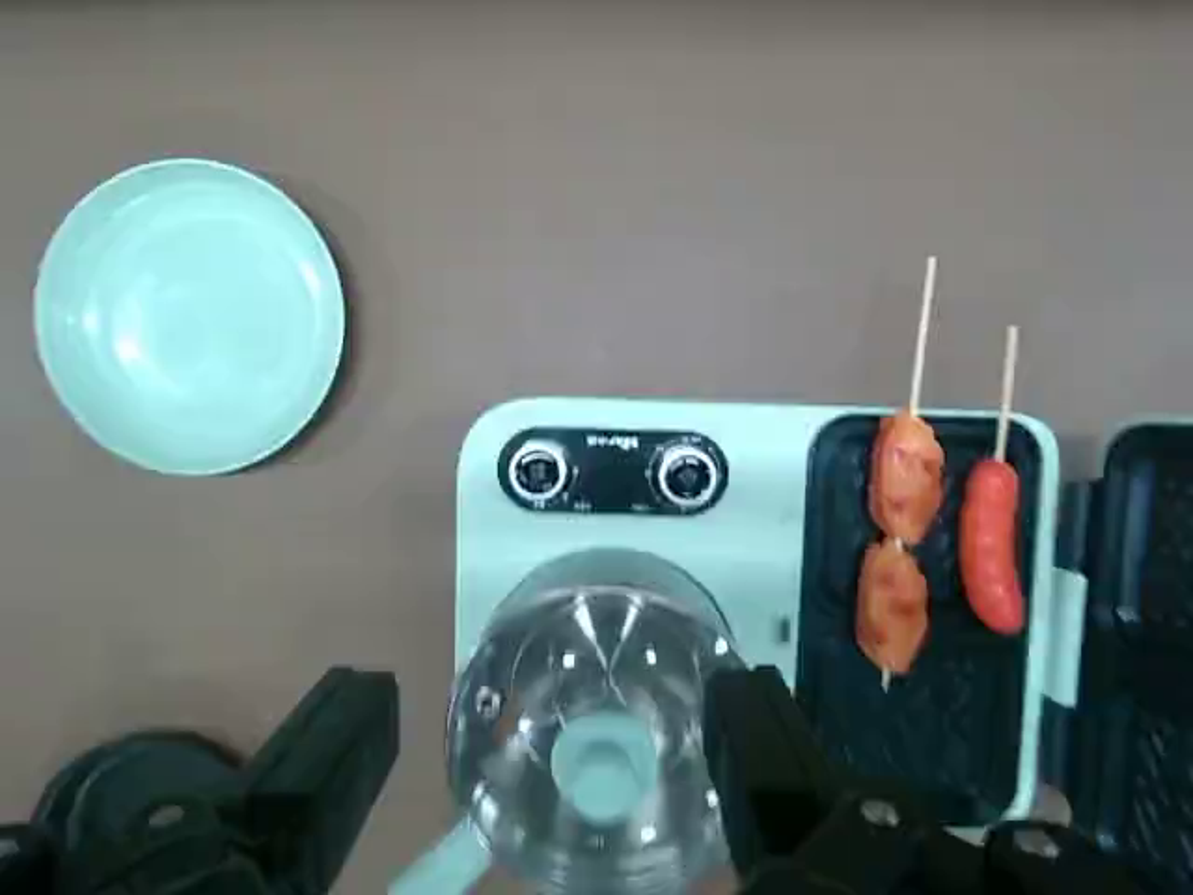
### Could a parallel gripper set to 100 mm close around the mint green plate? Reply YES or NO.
NO

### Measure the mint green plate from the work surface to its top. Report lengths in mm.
I'd say 16 mm.

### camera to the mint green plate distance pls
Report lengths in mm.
Maybe 482 mm.

